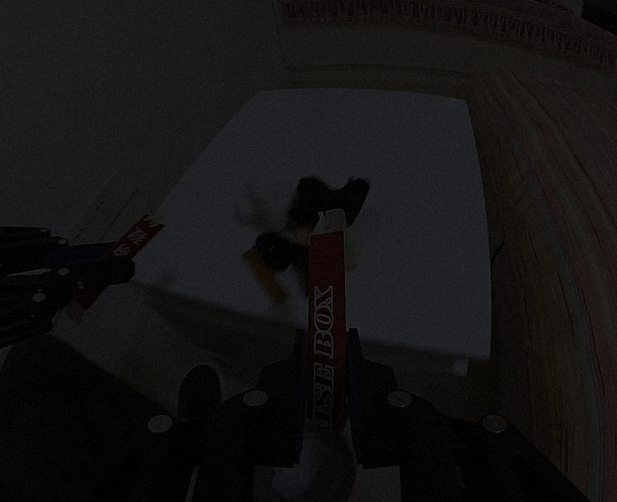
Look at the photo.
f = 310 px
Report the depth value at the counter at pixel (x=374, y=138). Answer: approximately 35 cm
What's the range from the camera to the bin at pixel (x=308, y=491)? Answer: approximately 48 cm
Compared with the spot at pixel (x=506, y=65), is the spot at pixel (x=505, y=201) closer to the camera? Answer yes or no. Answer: yes
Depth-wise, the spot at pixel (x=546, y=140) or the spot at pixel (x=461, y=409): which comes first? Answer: the spot at pixel (x=546, y=140)
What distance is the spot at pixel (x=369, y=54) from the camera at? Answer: approximately 142 cm
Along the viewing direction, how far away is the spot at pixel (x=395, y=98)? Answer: approximately 41 cm
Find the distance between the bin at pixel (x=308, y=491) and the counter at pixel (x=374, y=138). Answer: approximately 62 cm
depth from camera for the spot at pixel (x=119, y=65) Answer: approximately 57 cm
